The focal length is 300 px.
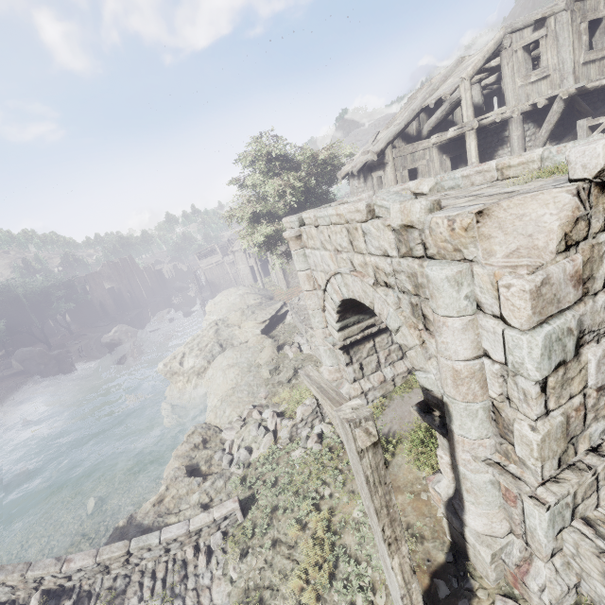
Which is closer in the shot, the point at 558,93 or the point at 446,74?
the point at 558,93

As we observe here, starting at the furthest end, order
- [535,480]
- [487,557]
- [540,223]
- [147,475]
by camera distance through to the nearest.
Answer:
[147,475]
[487,557]
[535,480]
[540,223]

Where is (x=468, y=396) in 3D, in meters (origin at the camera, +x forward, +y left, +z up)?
(4.04, -2.22, -1.26)

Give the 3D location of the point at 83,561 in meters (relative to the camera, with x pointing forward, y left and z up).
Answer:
(7.41, 5.36, -6.33)

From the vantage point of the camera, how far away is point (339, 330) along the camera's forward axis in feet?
28.4

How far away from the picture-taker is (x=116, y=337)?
4112cm

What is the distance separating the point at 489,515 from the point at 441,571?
157 centimetres

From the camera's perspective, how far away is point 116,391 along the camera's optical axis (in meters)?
27.6

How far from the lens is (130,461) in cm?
1581

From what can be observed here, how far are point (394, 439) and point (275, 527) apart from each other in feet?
12.6

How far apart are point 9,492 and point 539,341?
2537 cm

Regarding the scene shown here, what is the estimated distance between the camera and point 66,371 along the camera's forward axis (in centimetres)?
3794

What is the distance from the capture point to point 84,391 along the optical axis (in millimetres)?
29781

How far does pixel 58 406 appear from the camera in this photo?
89.7ft

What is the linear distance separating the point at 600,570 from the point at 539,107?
14949 mm

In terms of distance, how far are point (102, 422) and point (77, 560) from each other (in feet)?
57.4

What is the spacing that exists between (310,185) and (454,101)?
11.7m

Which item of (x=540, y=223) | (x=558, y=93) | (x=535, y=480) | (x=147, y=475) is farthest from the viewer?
(x=147, y=475)

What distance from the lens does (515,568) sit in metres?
4.45

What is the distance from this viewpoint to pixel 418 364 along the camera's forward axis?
527 centimetres

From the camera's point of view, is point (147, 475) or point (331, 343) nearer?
point (331, 343)

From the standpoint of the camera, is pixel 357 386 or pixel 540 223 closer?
pixel 540 223

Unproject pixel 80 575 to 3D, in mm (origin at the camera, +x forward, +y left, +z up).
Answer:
(7441, 5453, -6709)
